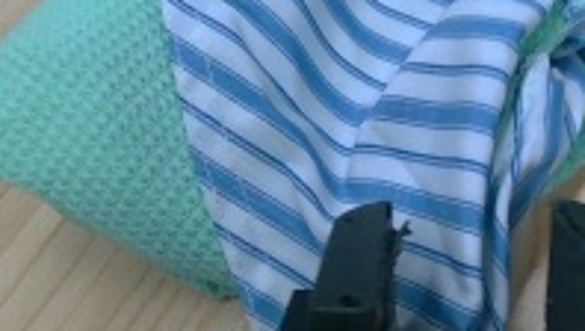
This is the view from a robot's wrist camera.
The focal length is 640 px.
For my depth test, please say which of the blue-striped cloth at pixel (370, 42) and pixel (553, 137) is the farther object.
the blue-striped cloth at pixel (370, 42)
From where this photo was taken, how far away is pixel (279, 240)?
~10.7 cm
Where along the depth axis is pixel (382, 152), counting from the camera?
~11.0 cm
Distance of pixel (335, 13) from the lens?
~13.6 cm
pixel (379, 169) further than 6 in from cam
no
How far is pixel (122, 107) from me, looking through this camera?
~12.8 cm
